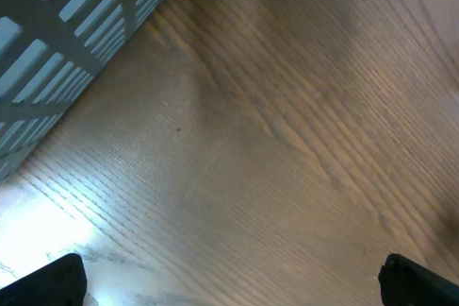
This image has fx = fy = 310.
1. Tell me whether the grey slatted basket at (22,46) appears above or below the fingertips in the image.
Above.
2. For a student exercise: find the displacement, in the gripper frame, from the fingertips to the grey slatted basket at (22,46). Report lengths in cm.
Left: 7.5 centimeters; up: 6.2 centimeters; forward: 4.7 centimeters.
